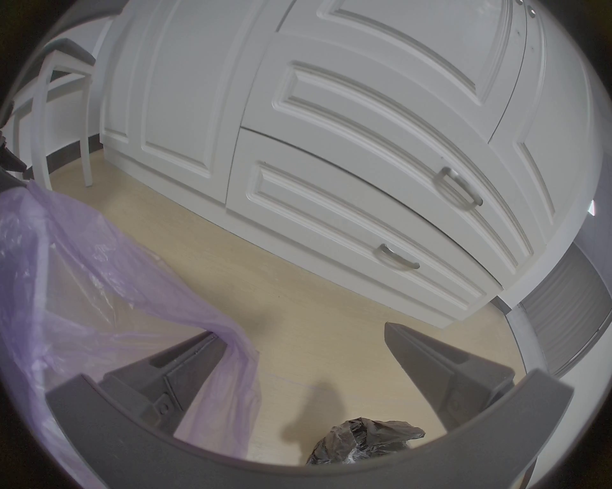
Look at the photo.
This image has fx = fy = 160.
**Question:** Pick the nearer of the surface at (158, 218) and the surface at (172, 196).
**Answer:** surface at (158, 218)

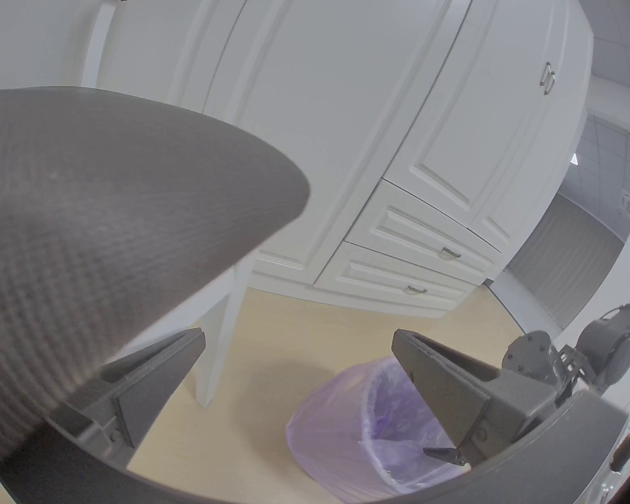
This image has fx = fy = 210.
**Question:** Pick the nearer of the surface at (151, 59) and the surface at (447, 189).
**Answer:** surface at (151, 59)

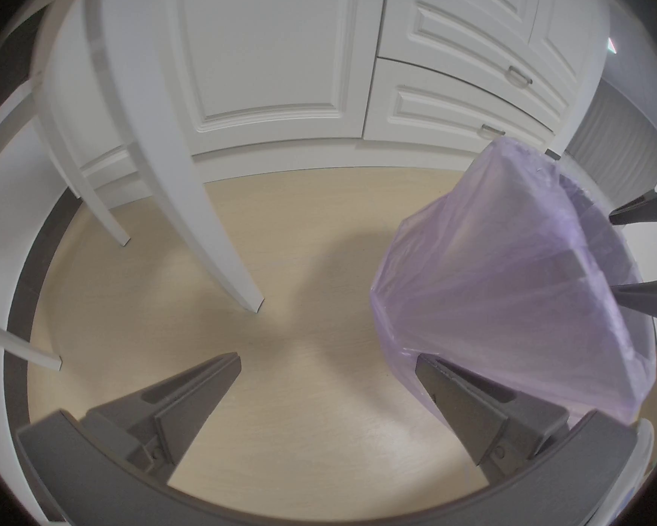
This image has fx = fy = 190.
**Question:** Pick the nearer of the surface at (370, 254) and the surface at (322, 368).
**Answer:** surface at (322, 368)

